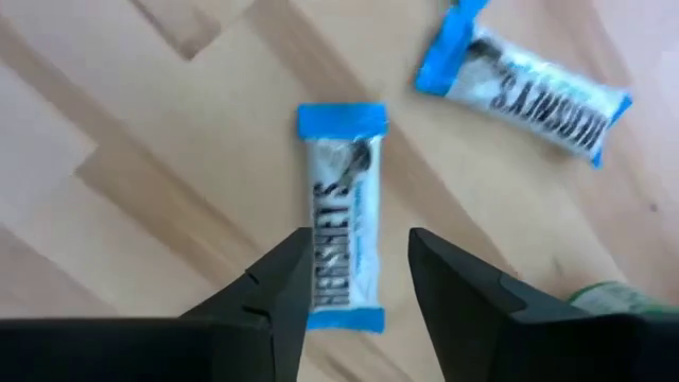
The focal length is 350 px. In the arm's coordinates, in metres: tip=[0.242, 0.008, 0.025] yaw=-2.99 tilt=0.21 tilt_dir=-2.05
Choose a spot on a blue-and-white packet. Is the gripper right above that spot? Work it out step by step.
Blue-and-white packet: pixel (342, 216)
Spot straight below the gripper: (358, 225)
Error right in the picture ≈ -0.007 m
Error up in the picture ≈ 0.003 m
Picture right, in the arm's axes = (cos(yaw), sin(yaw)) = (cos(-2.99), sin(-2.99)) = (-0.989, -0.151)
Picture up, in the arm's axes = (-sin(yaw), cos(yaw)) = (0.151, -0.989)
Move = error right × picture right + error up × picture up = -0.007 × (-0.989, -0.151) + 0.003 × (0.151, -0.989) = (0.007, -0.002) m
Target = tip + move = (0.242, 0.008) + (0.007, -0.002) = (0.249, 0.006) m
Length of the move = √(0.007² + (-0.002)²) = 0.007 m
Lined up (within 0.02 m)? 0.007 < 0.02, so yes
